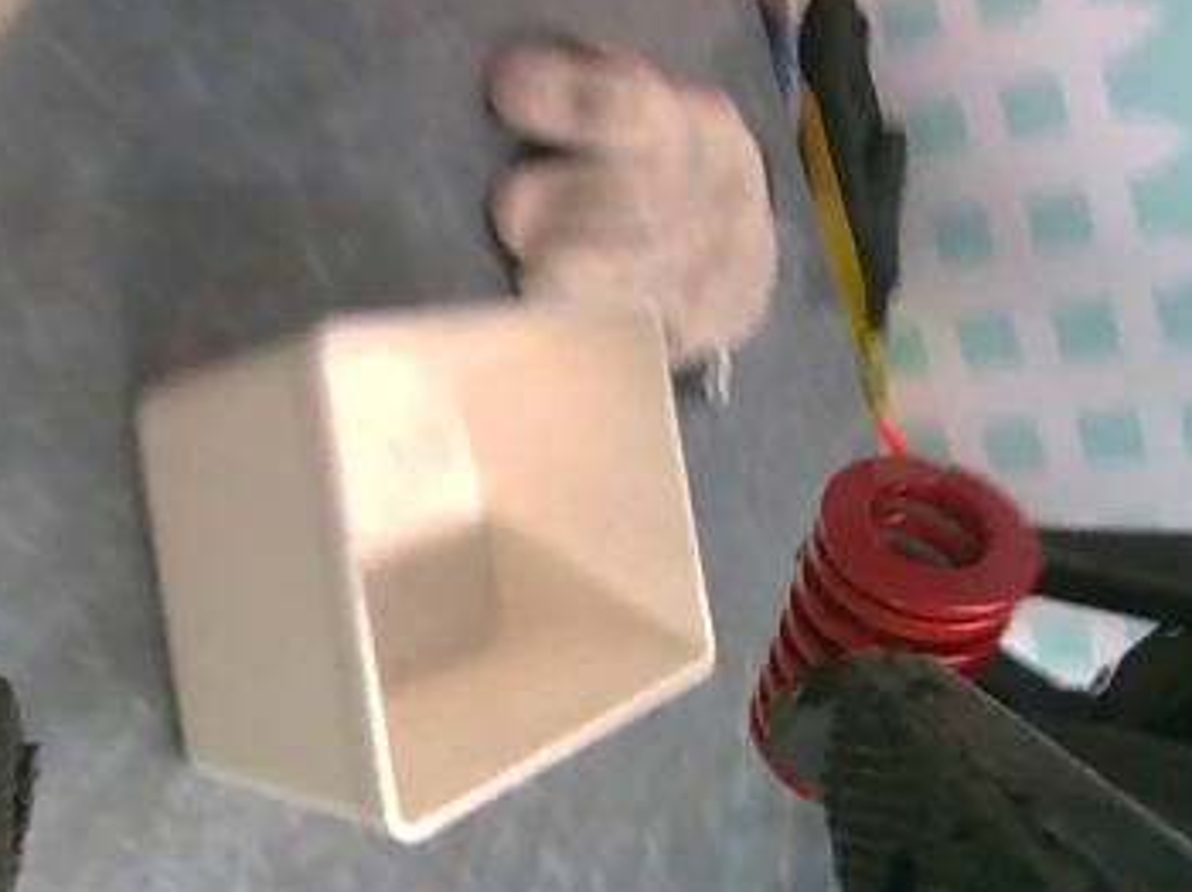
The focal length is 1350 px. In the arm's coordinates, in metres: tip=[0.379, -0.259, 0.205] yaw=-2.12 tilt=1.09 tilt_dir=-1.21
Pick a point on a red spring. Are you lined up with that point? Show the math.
Red spring: pixel (917, 563)
Spot straight below the gripper: (488, 815)
Offset right in the picture ≈ 0.108 m
Offset up in the picture ≈ 0.032 m
Picture right, in the arm's axes = (cos(yaw), sin(yaw)) = (cos(-2.12), sin(-2.12)) = (-0.522, -0.853)
Picture up, in the arm's axes = (-sin(yaw), cos(yaw)) = (0.853, -0.522)
Move = offset right · picture right + offset up · picture up = 0.108 · (-0.522, -0.853) + 0.032 · (0.853, -0.522) = (-0.029, -0.109) m
Goal = tip + move = (0.379, -0.259) + (-0.029, -0.109) = (0.350, -0.368) m
Length of the move = √((-0.029)² + (-0.109)²) = 0.113 m
Lined up (within 0.02 m)? 0.113 ≥ 0.02, so no
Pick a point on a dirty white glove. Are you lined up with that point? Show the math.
Dirty white glove: pixel (655, 192)
Spot straight below the gripper: (488, 815)
Offset right in the picture ≈ 0.304 m
Offset up in the picture ≈ 0.212 m
Picture right, in the arm's axes = (cos(yaw), sin(yaw)) = (cos(-2.12), sin(-2.12)) = (-0.522, -0.853)
Picture up, in the arm's axes = (-sin(yaw), cos(yaw)) = (0.853, -0.522)
Move = offset right · picture right + offset up · picture up = 0.304 · (-0.522, -0.853) + 0.212 · (0.853, -0.522) = (0.022, -0.370) m
Goal = tip + move = (0.379, -0.259) + (0.022, -0.370) = (0.401, -0.629) m
Length of the move = √(0.022² + (-0.370)²) = 0.371 m
Lined up (within 0.02 m)? 0.371 ≥ 0.02, so no
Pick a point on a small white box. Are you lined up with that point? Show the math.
Small white box: pixel (427, 529)
Spot straight below the gripper: (488, 815)
Offset right in the picture ≈ 0.218 m (measured parallel to the ground, though from here the point appears left of the landing spot)
Offset up in the picture ≈ 0.079 m
Picture right, in the arm's axes = (cos(yaw), sin(yaw)) = (cos(-2.12), sin(-2.12)) = (-0.522, -0.853)
Picture up, in the arm's axes = (-sin(yaw), cos(yaw)) = (0.853, -0.522)
Move = offset right · picture right + offset up · picture up = 0.218 · (-0.522, -0.853) + 0.079 · (0.853, -0.522) = (-0.046, -0.227) m
Goal = tip + move = (0.379, -0.259) + (-0.046, -0.227) = (0.333, -0.486) m
Length of the move = √((-0.046)² + (-0.227)²) = 0.232 m
Lined up (within 0.02 m)? 0.232 ≥ 0.02, so no
